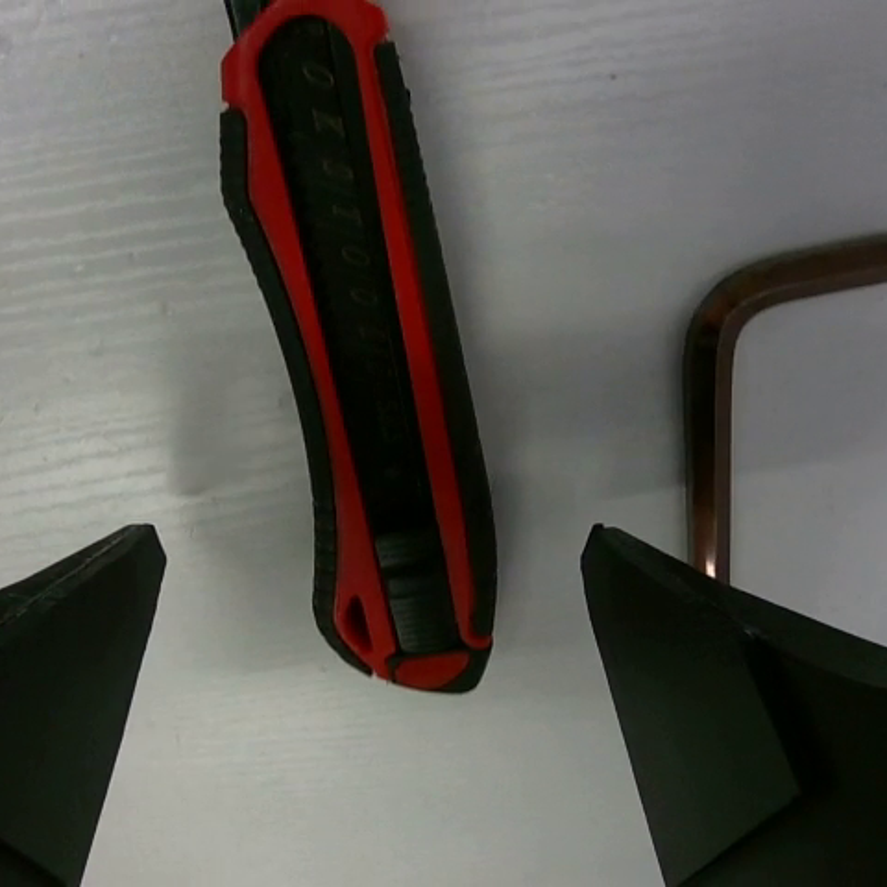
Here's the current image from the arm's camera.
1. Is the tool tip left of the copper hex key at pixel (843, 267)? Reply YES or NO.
YES
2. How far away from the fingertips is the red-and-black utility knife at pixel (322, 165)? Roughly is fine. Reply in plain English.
Around 74 mm, I'd say.
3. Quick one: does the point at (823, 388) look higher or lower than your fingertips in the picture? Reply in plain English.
In the picture, the point at (823, 388) appears higher than the fingertips.
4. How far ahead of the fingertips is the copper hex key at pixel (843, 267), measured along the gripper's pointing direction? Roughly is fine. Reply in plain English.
26 mm in the pointing direction.
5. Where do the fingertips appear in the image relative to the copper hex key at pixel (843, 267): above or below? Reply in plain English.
The fingertips appear below the copper hex key at pixel (843, 267) in the image.
